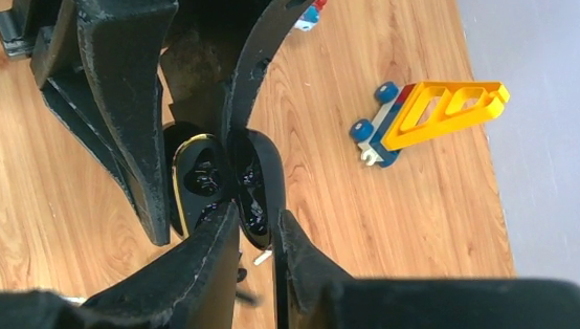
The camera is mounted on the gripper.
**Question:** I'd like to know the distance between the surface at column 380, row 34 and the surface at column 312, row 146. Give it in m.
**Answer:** Roughly 0.18 metres in a straight line.

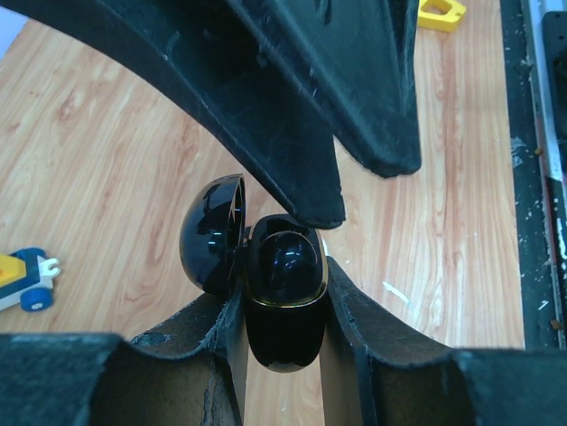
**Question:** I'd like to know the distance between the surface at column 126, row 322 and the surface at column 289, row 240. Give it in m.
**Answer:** Roughly 0.34 metres in a straight line.

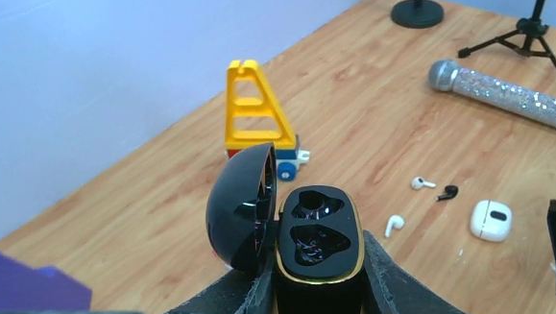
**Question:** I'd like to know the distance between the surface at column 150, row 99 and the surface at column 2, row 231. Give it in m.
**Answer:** Roughly 0.27 metres in a straight line.

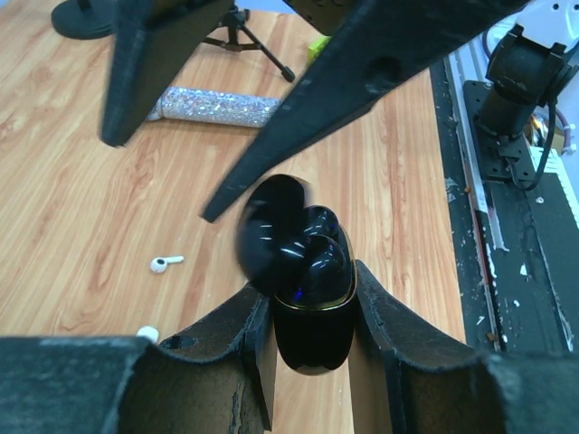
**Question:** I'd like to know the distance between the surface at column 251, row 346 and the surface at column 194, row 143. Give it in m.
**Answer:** Roughly 0.46 metres in a straight line.

